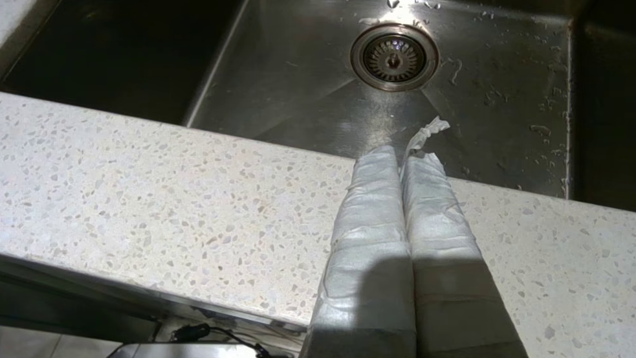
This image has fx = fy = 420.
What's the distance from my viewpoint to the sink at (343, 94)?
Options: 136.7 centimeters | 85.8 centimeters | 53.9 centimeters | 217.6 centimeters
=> 53.9 centimeters
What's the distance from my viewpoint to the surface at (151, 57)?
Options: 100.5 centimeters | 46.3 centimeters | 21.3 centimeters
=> 46.3 centimeters
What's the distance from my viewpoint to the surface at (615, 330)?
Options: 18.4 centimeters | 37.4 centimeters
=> 18.4 centimeters
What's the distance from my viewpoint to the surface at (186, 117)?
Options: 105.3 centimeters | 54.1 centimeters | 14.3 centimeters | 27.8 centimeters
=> 54.1 centimeters
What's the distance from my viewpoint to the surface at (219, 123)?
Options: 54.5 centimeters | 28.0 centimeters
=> 54.5 centimeters
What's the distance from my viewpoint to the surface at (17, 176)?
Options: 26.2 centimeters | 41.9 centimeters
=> 26.2 centimeters
